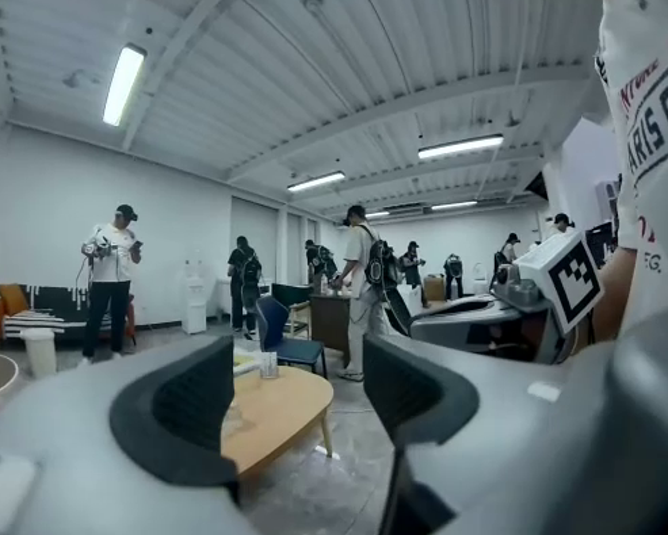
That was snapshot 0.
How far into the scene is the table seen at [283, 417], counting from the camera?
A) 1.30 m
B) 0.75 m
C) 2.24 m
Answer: B)
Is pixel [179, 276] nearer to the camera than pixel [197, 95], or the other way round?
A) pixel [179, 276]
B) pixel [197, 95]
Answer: B)
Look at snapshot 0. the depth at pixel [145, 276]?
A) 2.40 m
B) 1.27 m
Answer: A)
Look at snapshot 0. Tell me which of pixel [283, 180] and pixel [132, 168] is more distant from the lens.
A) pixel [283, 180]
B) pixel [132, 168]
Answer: A)
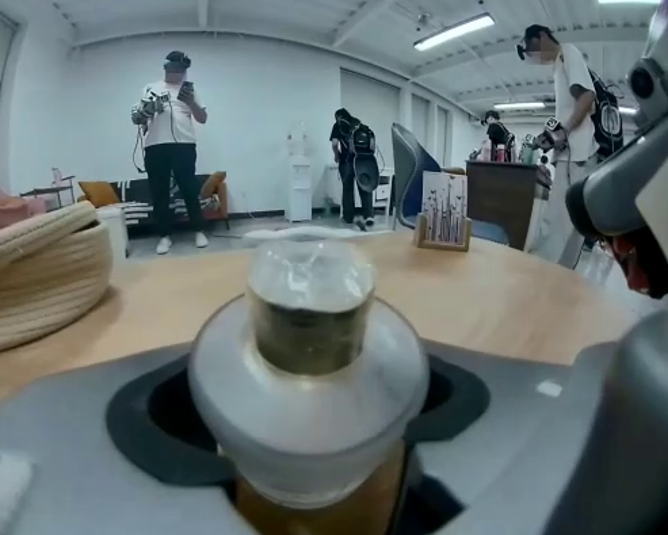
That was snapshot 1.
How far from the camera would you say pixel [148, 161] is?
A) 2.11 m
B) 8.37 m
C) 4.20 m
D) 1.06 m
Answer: D)
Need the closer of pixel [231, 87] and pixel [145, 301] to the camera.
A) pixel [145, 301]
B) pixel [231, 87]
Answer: A)
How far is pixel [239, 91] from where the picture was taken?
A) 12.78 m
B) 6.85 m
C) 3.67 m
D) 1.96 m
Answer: D)
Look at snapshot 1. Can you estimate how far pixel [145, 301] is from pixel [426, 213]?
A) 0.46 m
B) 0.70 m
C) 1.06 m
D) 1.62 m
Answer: A)
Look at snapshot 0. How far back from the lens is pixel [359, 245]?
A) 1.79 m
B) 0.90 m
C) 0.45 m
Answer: A)
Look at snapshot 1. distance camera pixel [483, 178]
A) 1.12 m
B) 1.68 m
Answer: A)
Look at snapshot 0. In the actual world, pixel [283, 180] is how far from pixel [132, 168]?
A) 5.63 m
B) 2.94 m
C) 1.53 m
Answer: B)
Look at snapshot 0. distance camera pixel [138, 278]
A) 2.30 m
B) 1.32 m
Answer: A)
